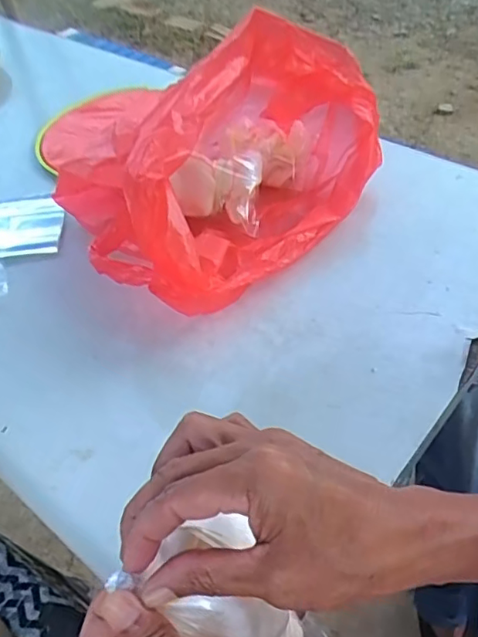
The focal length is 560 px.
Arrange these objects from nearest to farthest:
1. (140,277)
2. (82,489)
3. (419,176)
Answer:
(82,489) < (140,277) < (419,176)

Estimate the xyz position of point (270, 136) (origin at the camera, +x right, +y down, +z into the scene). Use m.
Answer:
(0.037, -0.213, 0.663)

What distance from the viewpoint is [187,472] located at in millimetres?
275

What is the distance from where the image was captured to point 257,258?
1.777ft

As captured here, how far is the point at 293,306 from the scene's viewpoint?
1.784ft

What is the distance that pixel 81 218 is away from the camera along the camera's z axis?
0.642m

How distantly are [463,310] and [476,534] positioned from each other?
29.2 centimetres

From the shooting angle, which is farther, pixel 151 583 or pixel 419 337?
pixel 419 337

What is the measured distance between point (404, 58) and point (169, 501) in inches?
106.36

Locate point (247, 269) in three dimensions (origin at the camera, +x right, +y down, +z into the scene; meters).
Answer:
(0.008, -0.047, 0.540)

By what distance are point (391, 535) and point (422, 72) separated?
2.481m

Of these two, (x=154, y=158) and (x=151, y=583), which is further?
(x=154, y=158)

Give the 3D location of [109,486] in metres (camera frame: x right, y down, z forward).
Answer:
(-0.101, 0.131, 0.432)

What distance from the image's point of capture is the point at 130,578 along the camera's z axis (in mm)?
267

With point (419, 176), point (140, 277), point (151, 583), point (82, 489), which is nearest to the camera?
point (151, 583)

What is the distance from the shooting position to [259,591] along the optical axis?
0.808ft

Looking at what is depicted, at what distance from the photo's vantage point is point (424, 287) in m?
0.543

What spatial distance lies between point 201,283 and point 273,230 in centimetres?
15.1

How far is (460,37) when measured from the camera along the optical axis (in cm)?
241.4

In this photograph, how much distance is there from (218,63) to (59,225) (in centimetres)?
25.8

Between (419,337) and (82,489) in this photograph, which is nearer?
(82,489)

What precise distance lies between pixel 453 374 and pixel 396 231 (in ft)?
0.641

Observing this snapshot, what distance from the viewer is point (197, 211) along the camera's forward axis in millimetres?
633
